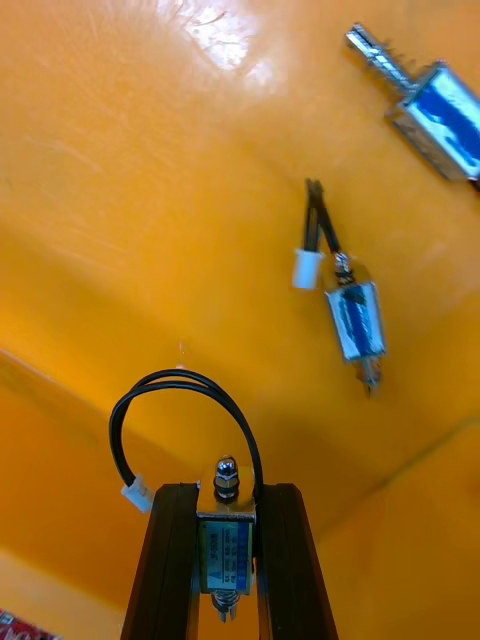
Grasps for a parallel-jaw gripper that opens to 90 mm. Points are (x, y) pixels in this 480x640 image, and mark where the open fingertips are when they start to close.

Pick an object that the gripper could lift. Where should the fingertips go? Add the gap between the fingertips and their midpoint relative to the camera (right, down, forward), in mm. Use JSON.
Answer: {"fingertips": [[299, 321], [406, 286]], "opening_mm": 39, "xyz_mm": [43, -2, 141]}

